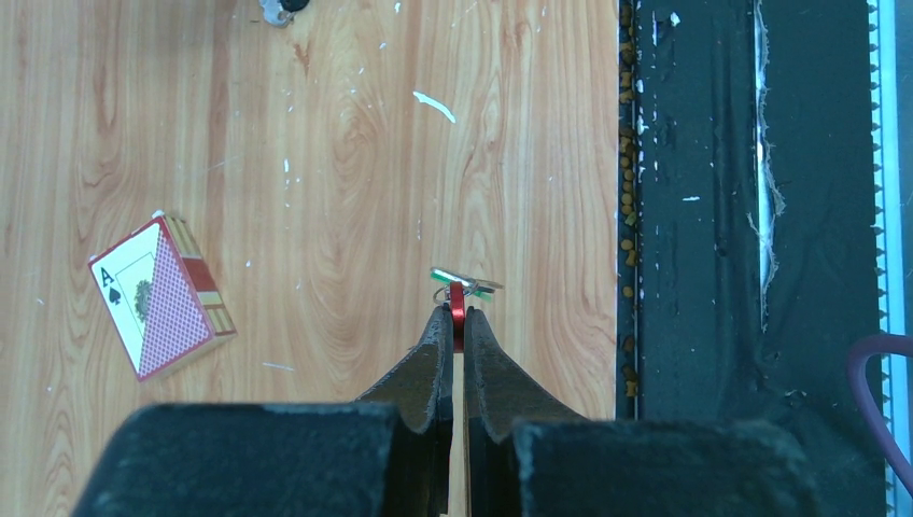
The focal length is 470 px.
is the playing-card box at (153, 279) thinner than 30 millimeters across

No

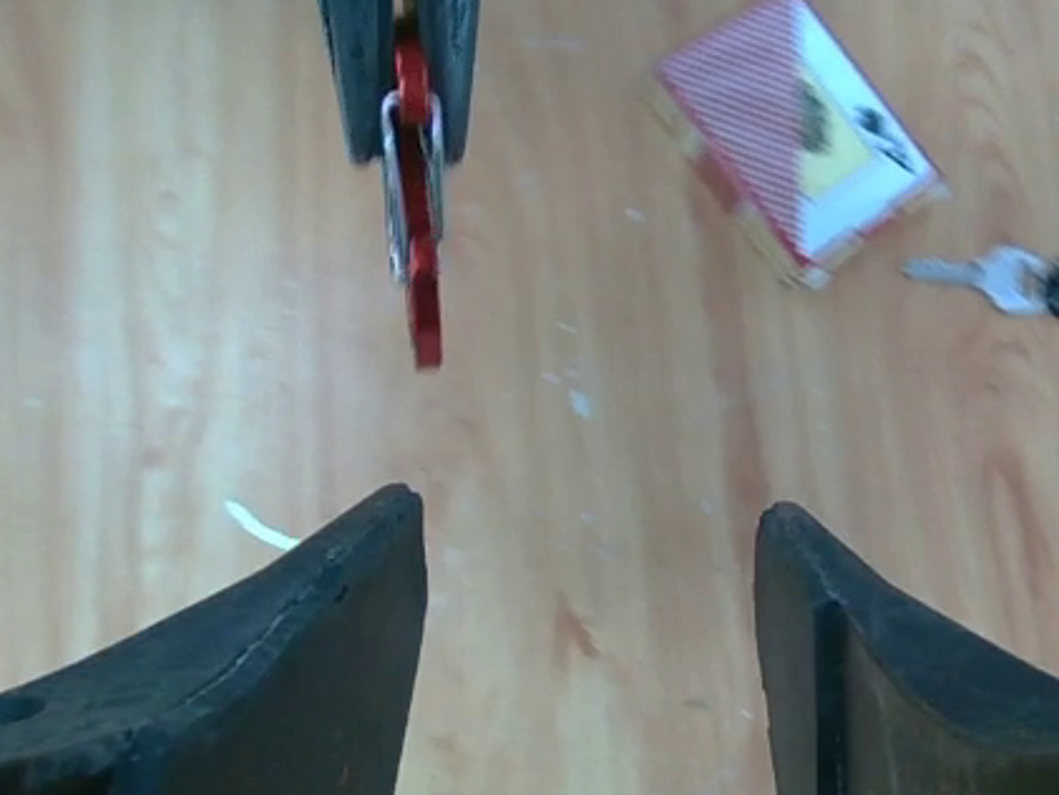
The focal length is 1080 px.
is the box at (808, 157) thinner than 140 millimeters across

Yes

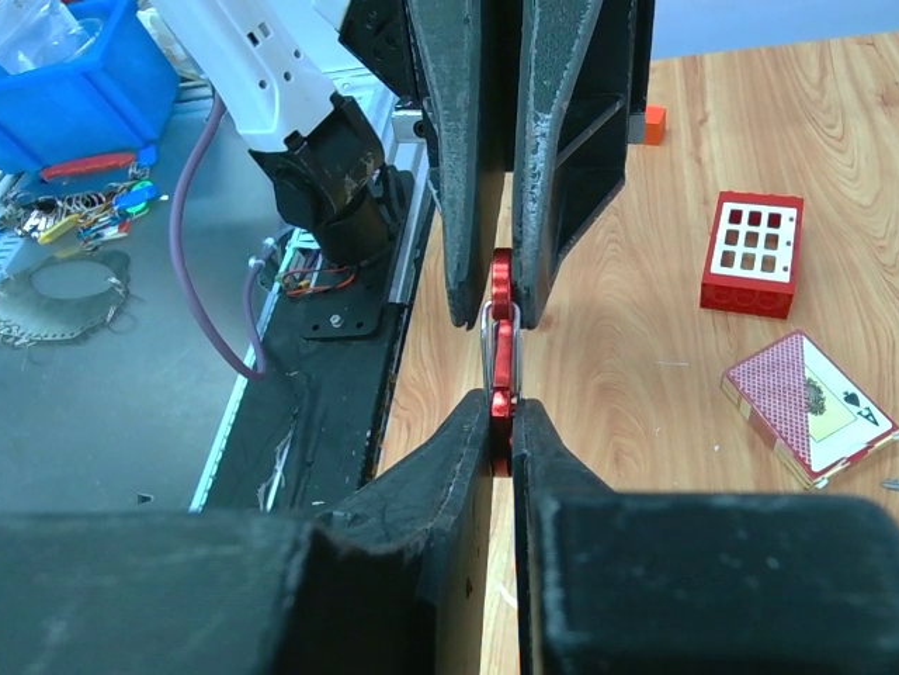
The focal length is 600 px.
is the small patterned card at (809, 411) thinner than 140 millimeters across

Yes

